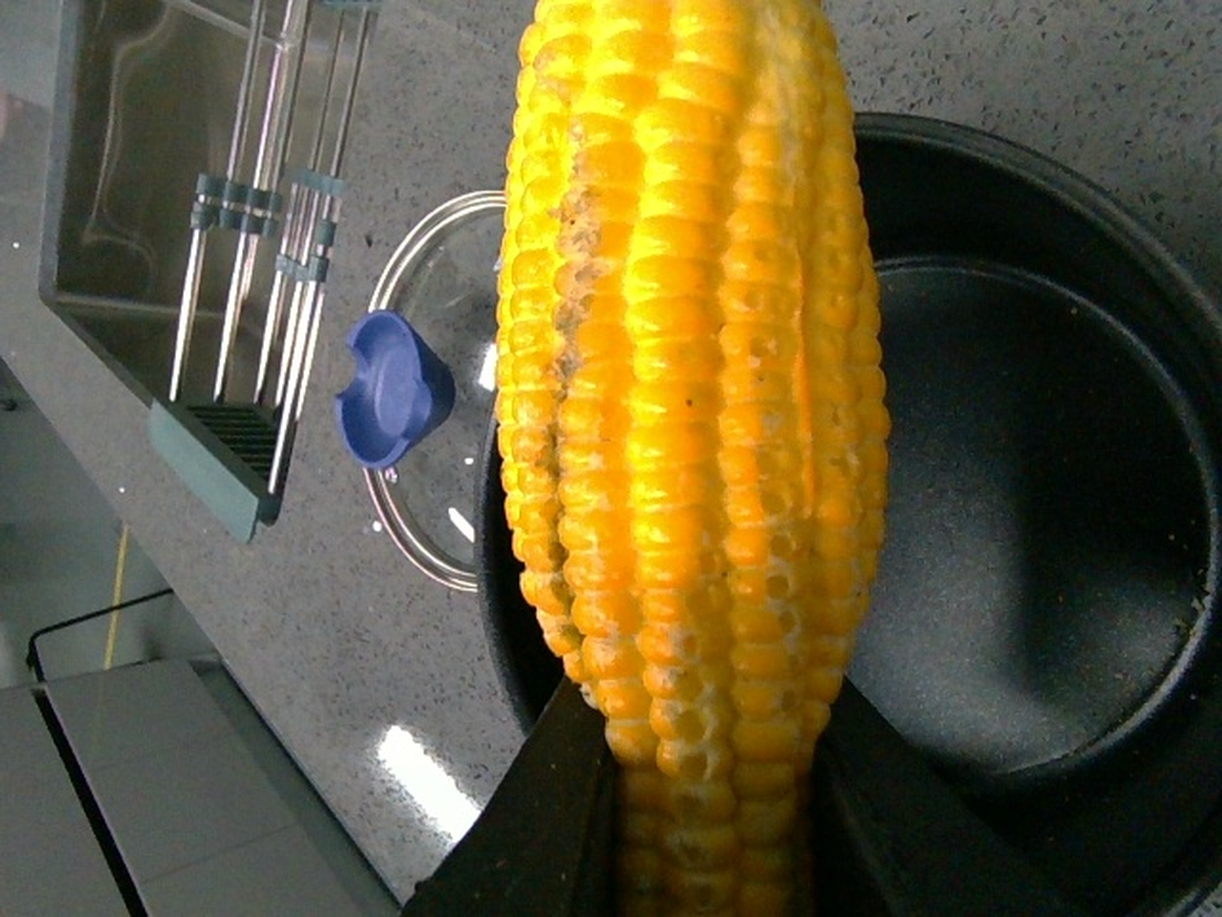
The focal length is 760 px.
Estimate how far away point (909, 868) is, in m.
0.061
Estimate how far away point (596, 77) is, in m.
0.074
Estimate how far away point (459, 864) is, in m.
0.063
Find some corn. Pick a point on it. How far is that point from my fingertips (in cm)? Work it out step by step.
Where the fingertips would meet: at (671, 638), depth ≈ 10.0 cm
Corn: at (694, 415), depth ≈ 7.1 cm
Ahead = object depth - fingertip depth = 7.1 - 10.0 = -2.9 cm
Right of the fingertips ≈ 0.0 cm
Down from the fingertips ≈ -2.7 cm
Straight-line distance = √(ahead² + right² + down²) = √((-2.9)² + 0.0² + (-2.7)²) = 4.0 cm
